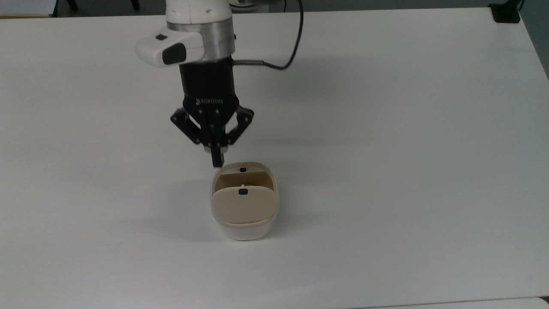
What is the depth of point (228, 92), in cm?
54.5
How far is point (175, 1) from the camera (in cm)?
47.1
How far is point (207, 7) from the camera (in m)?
0.473
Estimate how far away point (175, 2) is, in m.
0.473
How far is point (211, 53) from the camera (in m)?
0.498
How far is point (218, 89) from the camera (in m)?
0.531
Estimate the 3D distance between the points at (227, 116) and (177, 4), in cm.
16.9
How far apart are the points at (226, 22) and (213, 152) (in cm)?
20.4
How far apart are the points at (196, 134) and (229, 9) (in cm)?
19.5
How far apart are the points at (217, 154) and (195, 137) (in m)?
0.044
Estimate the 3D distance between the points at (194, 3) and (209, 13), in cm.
2.1
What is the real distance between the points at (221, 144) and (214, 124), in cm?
3.7
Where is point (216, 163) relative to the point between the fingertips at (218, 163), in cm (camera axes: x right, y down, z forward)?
-0.2, 0.0, -1.0
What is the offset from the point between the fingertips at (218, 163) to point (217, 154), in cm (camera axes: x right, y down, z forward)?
0.1, -1.5, -2.1
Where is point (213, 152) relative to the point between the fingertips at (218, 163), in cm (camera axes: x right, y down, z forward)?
-0.5, -1.9, -2.3
